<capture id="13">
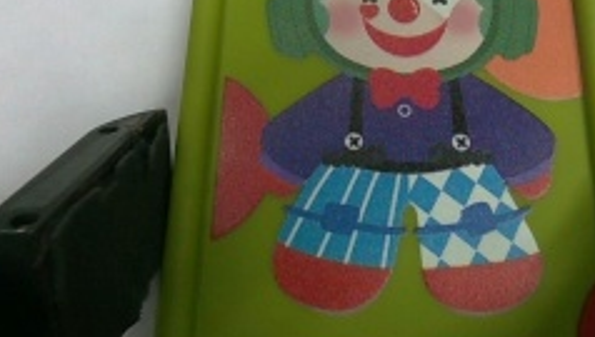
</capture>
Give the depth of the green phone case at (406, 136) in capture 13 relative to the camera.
I'd say 84 millimeters.
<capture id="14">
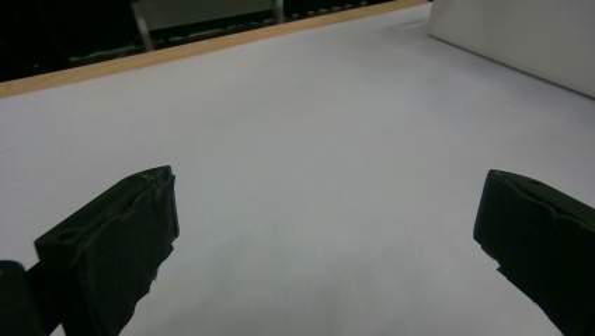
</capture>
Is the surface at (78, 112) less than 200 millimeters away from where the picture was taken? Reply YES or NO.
NO.
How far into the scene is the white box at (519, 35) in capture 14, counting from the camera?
About 338 millimeters from the camera.
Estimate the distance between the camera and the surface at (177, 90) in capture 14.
It's roughly 322 millimeters from the lens.
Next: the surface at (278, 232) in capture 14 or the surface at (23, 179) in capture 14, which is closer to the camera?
The surface at (278, 232) in capture 14 is nearer the lens.
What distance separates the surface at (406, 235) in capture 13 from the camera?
81 millimeters from the camera.
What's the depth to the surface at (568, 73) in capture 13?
Roughly 85 millimeters.
